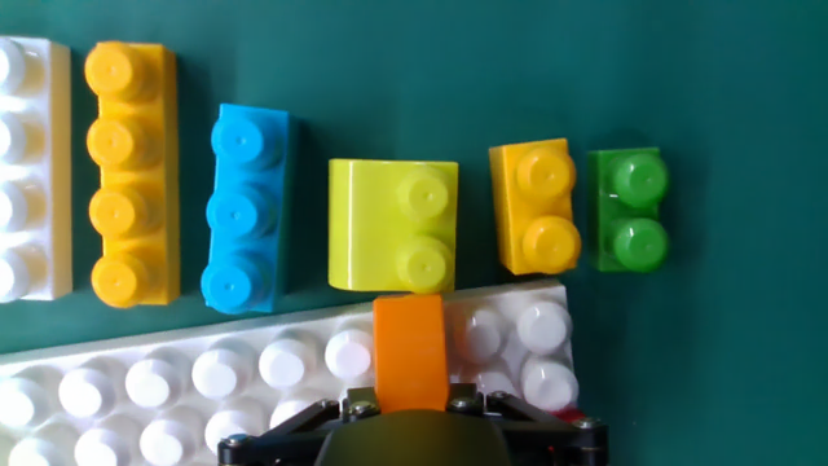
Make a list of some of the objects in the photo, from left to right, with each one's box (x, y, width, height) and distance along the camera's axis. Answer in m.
white toy brick: [0, 36, 72, 266], 0.284 m
white toy brick: [0, 281, 577, 185], 0.288 m
yellow toy brick: [85, 41, 95, 267], 0.271 m
blue toy brick: [202, 104, 94, 211], 0.259 m
yellow toy brick: [329, 159, 129, 135], 0.277 m
yellow toy brick: [489, 139, 92, 135], 0.265 m
lime green toy brick: [587, 148, 82, 125], 0.286 m

